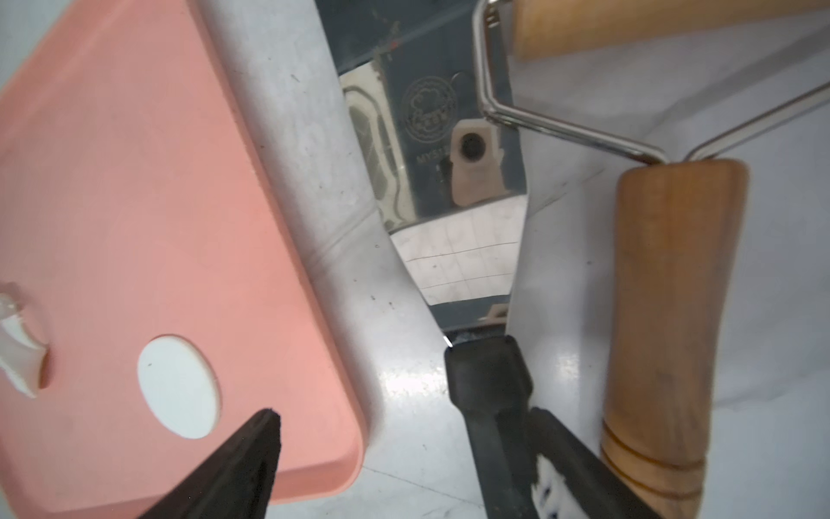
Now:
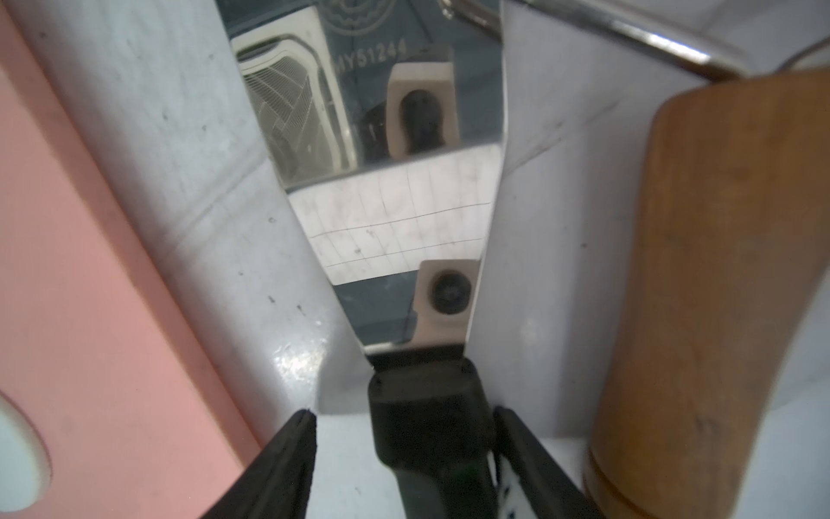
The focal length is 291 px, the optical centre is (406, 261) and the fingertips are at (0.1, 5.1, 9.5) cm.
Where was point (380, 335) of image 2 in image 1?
[449, 321]
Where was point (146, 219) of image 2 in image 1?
[303, 245]
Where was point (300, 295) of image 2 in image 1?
[391, 295]
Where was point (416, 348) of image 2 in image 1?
[474, 328]
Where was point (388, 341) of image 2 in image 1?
[455, 325]
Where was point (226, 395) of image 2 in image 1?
[340, 360]
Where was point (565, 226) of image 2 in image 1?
[573, 249]
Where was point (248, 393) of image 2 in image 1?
[354, 361]
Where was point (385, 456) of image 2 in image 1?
[455, 398]
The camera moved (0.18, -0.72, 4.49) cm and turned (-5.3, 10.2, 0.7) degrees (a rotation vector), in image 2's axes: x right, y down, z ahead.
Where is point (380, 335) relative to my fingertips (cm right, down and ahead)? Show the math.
Same point in image 1: (449, 321)
Lens distortion: small
With the camera's turn undone = (449, 321) rotated by (5.3, -10.2, -0.7) degrees = (397, 293)
Shift in y = 293 - 335 = -42 px
Pixels from centre = 293 - 261 = 32 px
Depth = (focal length × move down - pixels from centre × move ahead) / shift = (291 × (-0.72) - 32 × 4.49) / (-42) = (-209.52 - 143.68) / (-42) = -353.2 / (-42) = 8.4 cm
Right of the camera ≈ -0.8 cm
Down from the camera ≈ 2.0 cm
From the fingertips = (right, down, depth) - fingertips = (-0.8, 2.0, 8.4) - (0.1, 5.1, 9.5) = (-0.9, -3.1, -1.1) cm
Is that point where the fingertips would close? no
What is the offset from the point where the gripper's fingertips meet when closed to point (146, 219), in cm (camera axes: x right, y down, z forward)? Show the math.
Same point in image 1: (303, 245)
Lens distortion: small
With the camera's turn undone = (303, 245) rotated by (5.3, -10.2, -0.7) degrees = (238, 217)
Shift in x = 238 - 146 = 92 px
Pixels from centre = 238 - 406 = -168 px
Depth = (focal length × move right - pixels from centre × move ahead) / shift = (291 × 0.18 - (-168) × 4.49) / 92 = (52.38 - (-754.32)) / 92 = 806.7 / 92 = 8.8 cm
Right of the camera = (x - centre x) × depth / focal length = (146 - 406) × 8.8 / 291 = -7.9 cm
Down from the camera = (y - centre y) × depth / focal length = (219 - 261) × 8.8 / 291 = -1.3 cm
From the fingertips = (right, down, depth) - fingertips = (-7.9, -1.3, 8.8) - (0.1, 5.1, 9.5) = (-8.0, -6.4, -0.7) cm
Is that point where the fingertips would close? no
